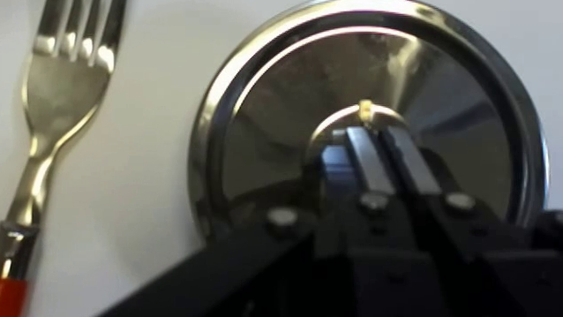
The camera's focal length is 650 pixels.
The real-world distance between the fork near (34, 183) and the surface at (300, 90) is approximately 8.7 centimetres.
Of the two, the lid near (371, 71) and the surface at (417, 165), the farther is the lid near (371, 71).
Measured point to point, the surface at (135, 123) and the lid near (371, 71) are 7.8 centimetres apart.
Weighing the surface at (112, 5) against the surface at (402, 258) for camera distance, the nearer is the surface at (402, 258).
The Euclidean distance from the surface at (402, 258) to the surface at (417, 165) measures 4.9 centimetres.
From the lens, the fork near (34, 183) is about 20.0 centimetres away.
